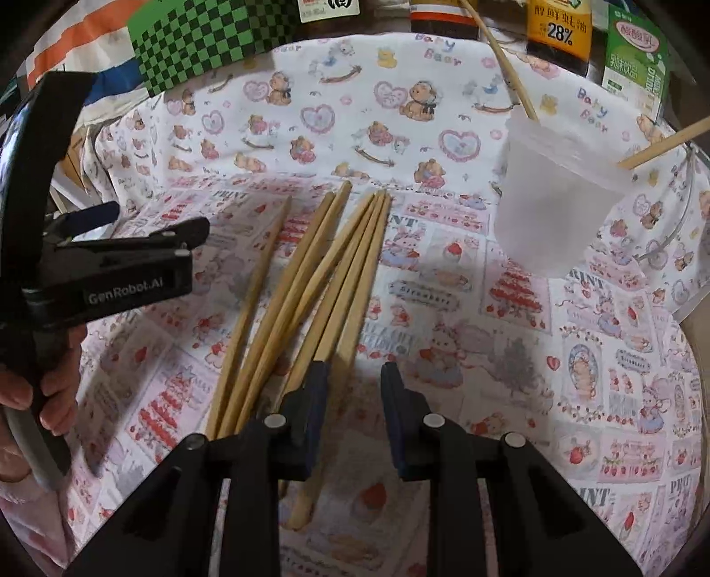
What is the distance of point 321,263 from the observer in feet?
0.576

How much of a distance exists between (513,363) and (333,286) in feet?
0.381

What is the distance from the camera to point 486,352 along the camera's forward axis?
0.445ft

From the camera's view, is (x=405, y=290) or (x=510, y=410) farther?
(x=405, y=290)

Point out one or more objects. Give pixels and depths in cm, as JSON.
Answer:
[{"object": "frosted plastic cup", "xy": [555, 195], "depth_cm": 11.7}]

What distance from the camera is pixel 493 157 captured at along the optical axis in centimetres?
18.7

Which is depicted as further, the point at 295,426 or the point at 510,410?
the point at 510,410

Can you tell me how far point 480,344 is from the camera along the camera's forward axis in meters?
0.139

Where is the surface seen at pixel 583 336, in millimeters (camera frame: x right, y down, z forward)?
(154, 25, 132)

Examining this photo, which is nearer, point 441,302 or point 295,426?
point 295,426

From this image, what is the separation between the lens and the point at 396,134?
203 millimetres

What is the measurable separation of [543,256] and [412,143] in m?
0.143

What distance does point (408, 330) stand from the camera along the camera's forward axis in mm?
148

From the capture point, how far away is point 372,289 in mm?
167

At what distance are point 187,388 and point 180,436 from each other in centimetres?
3.0

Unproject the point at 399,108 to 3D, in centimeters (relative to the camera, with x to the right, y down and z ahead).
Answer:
(3.8, -15.7, 18.2)

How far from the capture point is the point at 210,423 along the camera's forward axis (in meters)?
0.115

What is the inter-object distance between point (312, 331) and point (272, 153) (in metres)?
0.218
